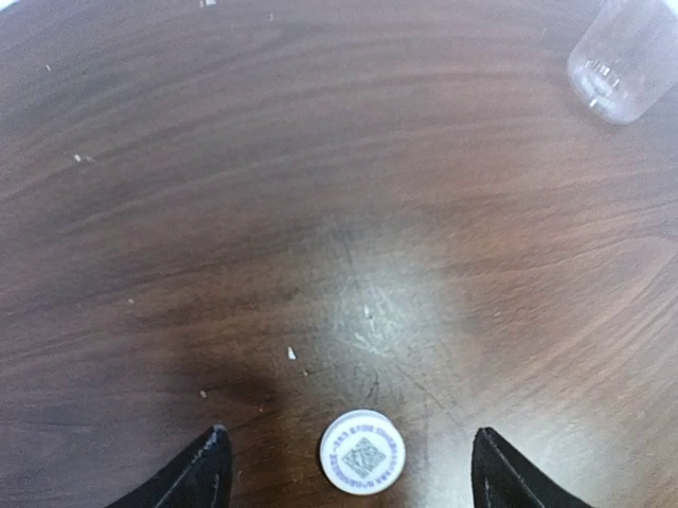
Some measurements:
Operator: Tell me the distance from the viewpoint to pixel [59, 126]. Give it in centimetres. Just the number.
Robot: 15.3
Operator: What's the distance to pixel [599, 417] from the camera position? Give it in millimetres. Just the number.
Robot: 134
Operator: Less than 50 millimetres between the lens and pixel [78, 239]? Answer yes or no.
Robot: no
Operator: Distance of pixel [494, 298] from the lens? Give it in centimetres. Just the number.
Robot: 14.6
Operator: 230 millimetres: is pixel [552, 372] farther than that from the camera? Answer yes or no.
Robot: no
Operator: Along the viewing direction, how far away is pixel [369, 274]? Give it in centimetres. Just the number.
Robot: 14.4
